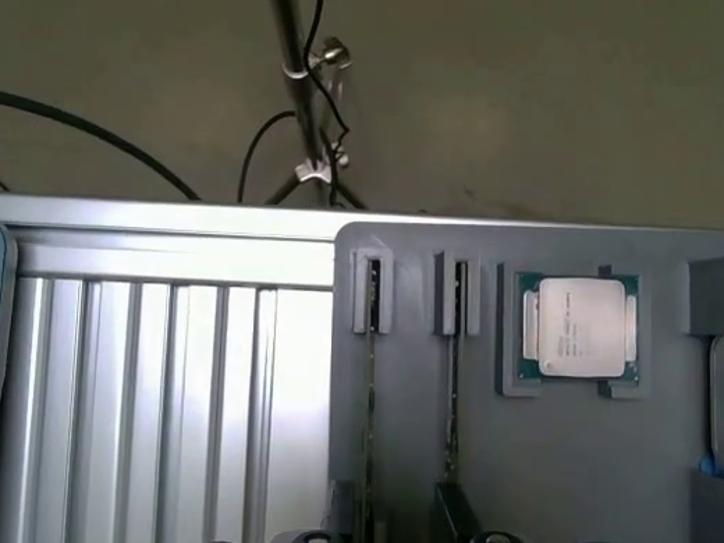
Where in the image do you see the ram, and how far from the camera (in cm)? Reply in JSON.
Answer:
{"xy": [371, 398], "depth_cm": 23.9}

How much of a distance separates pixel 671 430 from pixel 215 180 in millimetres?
998

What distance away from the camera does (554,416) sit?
24.3cm

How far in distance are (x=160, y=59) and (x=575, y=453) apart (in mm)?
1146

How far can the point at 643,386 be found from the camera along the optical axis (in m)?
0.24

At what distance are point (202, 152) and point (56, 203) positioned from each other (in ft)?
2.98

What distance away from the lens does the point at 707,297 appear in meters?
0.24

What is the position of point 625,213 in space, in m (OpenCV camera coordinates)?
(0.545, -0.119, 1.142)

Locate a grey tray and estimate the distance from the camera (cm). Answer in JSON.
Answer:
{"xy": [563, 468], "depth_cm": 24.1}

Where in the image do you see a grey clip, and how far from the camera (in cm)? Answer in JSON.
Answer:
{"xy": [373, 293], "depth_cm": 22.6}

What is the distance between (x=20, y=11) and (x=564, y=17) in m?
1.14

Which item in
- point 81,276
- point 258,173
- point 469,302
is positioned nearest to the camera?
point 469,302

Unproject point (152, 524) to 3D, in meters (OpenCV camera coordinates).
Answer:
(-0.093, 0.112, 0.236)

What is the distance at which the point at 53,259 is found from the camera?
0.25m

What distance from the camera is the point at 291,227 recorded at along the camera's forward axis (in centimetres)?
25.4

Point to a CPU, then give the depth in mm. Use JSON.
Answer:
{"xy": [579, 326], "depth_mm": 234}

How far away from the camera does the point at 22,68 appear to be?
111.4 cm

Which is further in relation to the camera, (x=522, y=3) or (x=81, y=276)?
(x=522, y=3)

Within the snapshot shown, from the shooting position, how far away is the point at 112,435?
23.9cm

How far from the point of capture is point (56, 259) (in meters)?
0.25

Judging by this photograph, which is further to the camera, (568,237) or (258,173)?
(258,173)

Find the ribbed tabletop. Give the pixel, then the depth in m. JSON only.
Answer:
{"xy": [158, 398], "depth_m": 0.243}
